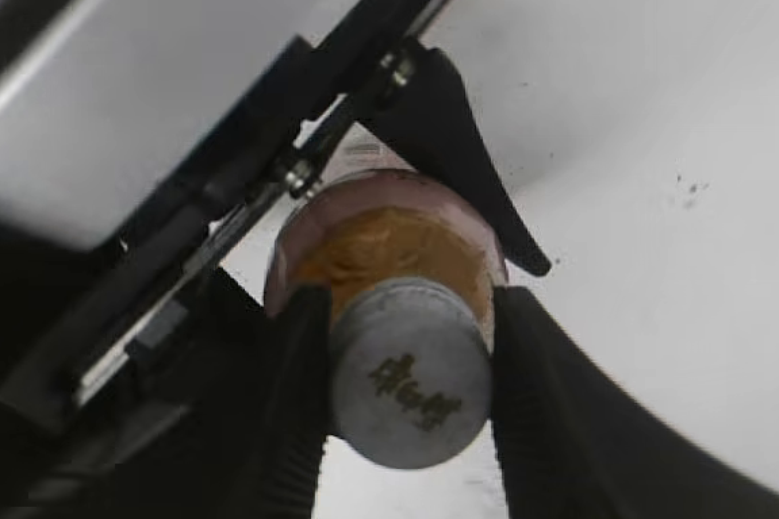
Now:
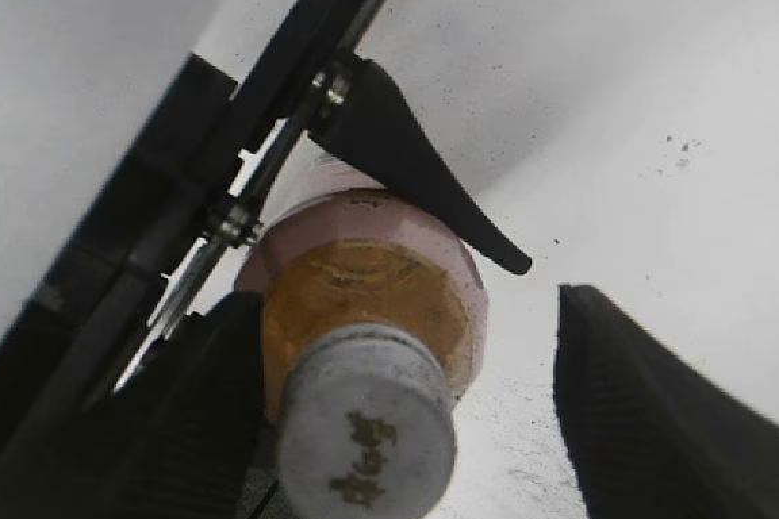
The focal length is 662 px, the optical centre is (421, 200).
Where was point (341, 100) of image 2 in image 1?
[405, 82]
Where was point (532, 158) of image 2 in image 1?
[546, 177]
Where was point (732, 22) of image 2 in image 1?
[752, 74]
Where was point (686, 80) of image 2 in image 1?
[702, 122]
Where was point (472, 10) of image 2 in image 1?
[509, 28]
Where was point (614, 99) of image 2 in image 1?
[632, 131]
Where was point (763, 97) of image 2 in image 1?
[772, 149]
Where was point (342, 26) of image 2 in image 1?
[412, 15]
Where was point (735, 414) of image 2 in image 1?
on the gripper
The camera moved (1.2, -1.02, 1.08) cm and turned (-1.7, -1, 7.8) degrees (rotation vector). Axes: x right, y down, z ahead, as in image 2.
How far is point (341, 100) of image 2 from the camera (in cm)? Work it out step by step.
Match in image 1: (405, 82)
Lens distortion: small
Without the rotation = (405, 82) rotated by (1.7, 1, -7.8) degrees = (399, 64)
Parallax in x = 399 - 341 = 58 px
Pixels from centre = 399 - 421 = -22 px
Depth = (focal length · move right - pixels from centre · move ahead) / parallax = (662 · 1.2 - (-22) · 1.08) / 58 = (794.4 - (-23.76)) / 58 = 818.16 / 58 = 14.1 cm
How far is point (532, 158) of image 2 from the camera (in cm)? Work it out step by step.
Match in image 1: (546, 177)
Lens distortion: small
Without the rotation = (546, 177) rotated by (1.7, 1, -7.8) degrees = (553, 140)
Parallax in x = 553 - 532 = 21 px
Pixels from centre = 553 - 421 = 132 px
Depth = (focal length · move right - pixels from centre · move ahead) / parallax = (662 · 1.2 - 132 · 1.08) / 21 = (794.4 - 142.56) / 21 = 651.84 / 21 = 31.0 cm
